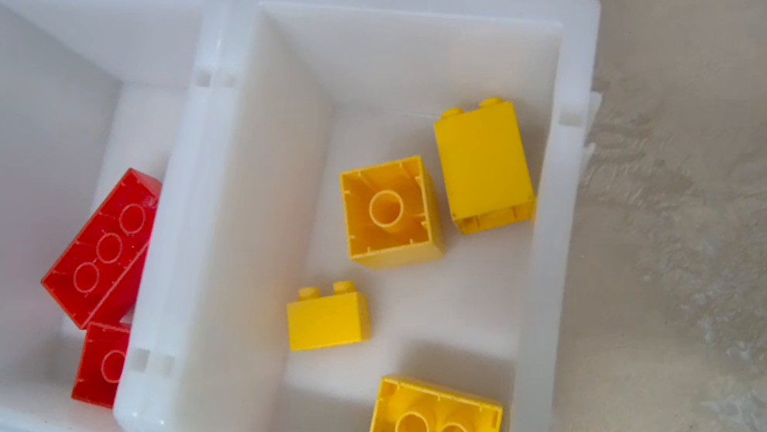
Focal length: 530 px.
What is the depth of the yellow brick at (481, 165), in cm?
19.8
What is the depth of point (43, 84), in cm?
23.3
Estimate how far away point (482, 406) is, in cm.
19.5
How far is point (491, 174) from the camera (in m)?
0.199
